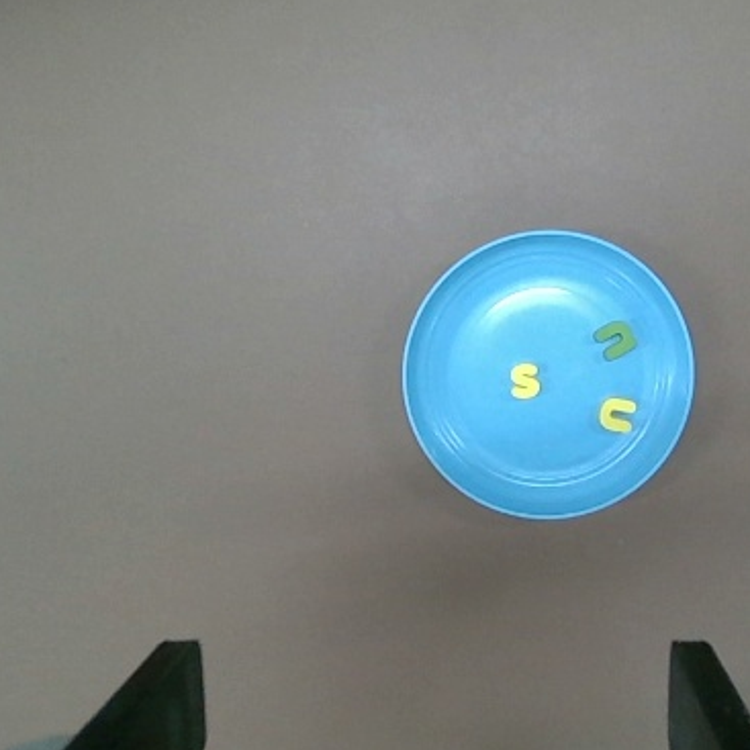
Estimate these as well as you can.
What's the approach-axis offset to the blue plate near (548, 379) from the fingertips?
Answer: ~392 mm
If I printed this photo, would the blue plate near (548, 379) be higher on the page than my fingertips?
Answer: yes
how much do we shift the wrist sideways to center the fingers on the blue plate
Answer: 51 mm to the right
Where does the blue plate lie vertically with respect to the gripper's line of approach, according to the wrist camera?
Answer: 14 mm up
